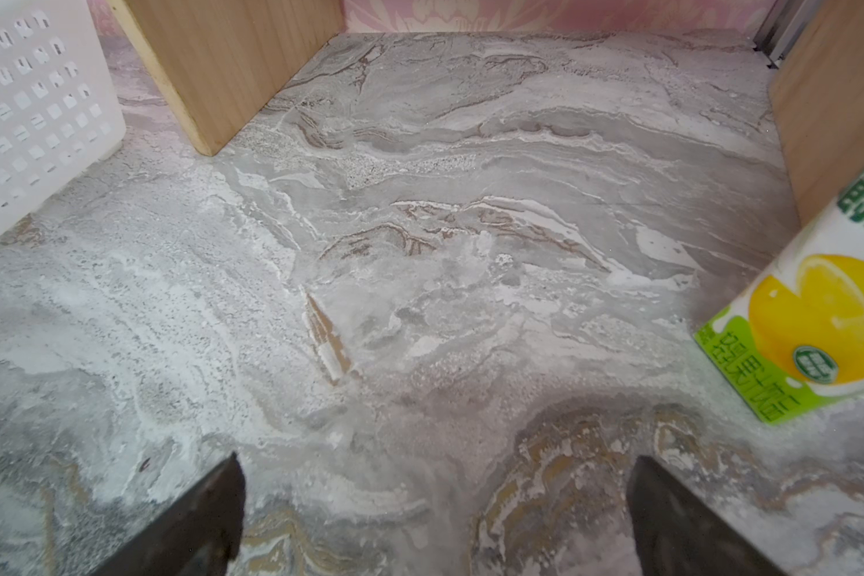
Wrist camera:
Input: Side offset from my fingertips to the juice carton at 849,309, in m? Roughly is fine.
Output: Around 0.13m right.
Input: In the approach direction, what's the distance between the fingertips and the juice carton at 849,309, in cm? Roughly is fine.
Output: 4cm from the fingertips.
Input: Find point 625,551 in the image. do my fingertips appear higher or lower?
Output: The fingertips are higher in the image.
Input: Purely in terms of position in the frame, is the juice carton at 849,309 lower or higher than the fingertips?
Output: The juice carton at 849,309 is higher in the frame.
